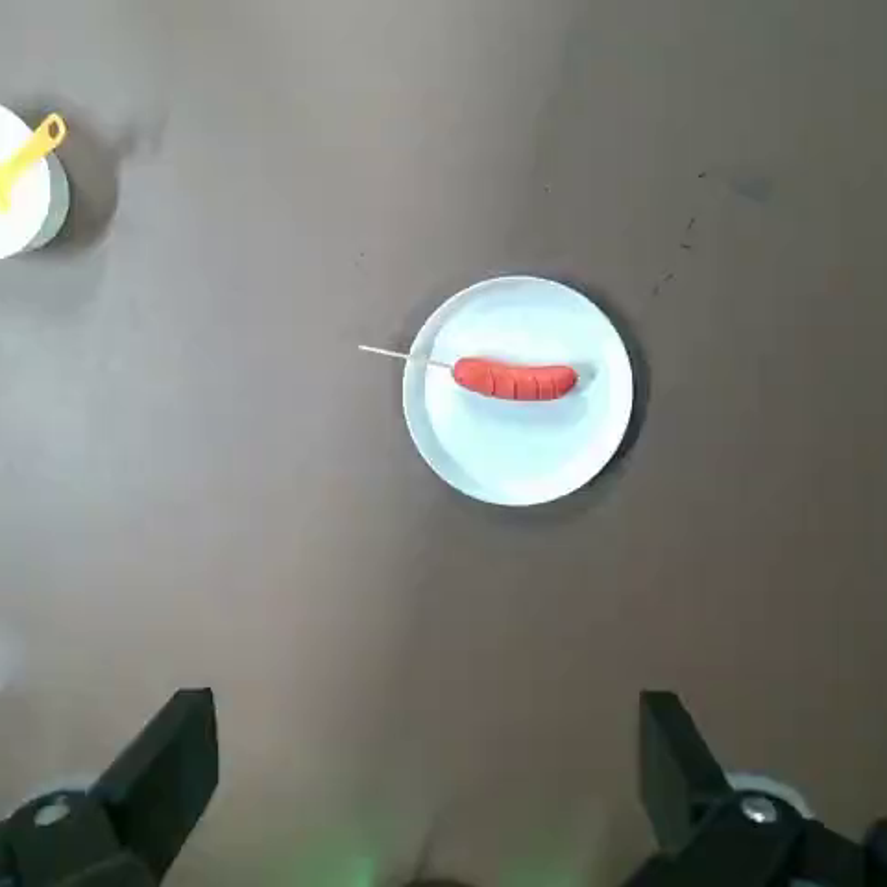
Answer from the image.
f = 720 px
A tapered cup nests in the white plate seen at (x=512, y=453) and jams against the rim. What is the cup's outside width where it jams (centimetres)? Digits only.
17.2
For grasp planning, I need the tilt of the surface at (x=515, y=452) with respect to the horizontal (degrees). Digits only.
1
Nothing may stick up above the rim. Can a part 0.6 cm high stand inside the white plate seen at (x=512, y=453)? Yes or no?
Yes
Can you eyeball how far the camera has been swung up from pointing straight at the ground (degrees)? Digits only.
10
